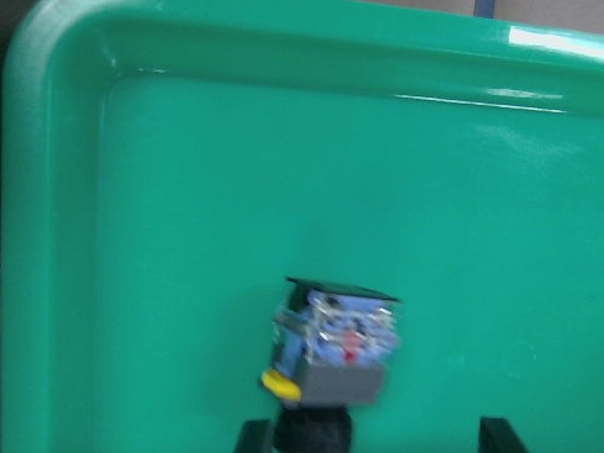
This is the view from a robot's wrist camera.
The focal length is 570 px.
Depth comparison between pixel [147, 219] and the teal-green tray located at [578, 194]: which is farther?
the teal-green tray located at [578, 194]

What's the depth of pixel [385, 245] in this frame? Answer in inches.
9.0 inches

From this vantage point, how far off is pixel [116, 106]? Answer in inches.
8.2 inches

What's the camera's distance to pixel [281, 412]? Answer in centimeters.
19.2 centimeters

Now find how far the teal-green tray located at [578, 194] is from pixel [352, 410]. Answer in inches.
5.3 inches

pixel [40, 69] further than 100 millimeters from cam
yep

